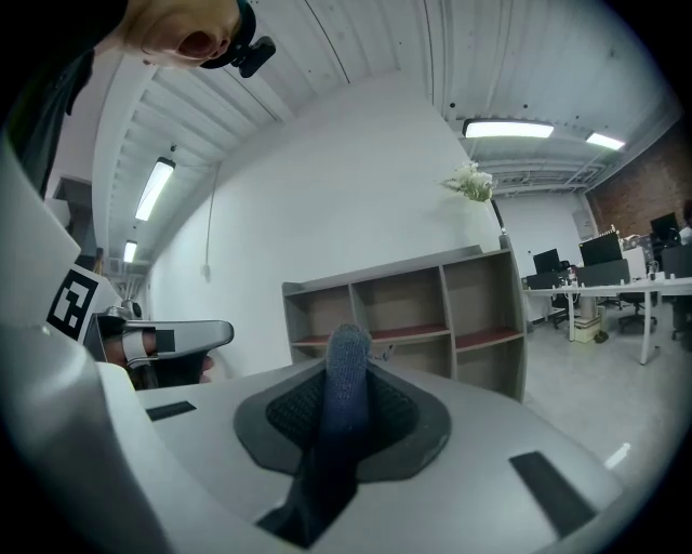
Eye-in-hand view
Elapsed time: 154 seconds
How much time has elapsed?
154 seconds have elapsed.

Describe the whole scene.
A fisheye view shows an office with white walls, a ribbed white ceiling and bright strip lights. A grey shelving unit stands against the wall with white flowers on top, and desks with monitors are on the right. Part of a gripper fills the foreground, and part of a person's face is at the top.

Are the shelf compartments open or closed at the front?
The shelf compartments are open at the front.

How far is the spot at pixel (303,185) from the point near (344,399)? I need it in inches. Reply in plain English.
Straight-line distance, the spot at pixel (303,185) to the point near (344,399): 39.8 inches.

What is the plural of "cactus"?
The plural of "cactus" is "cacti" or "cactuses".

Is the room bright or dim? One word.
Bright

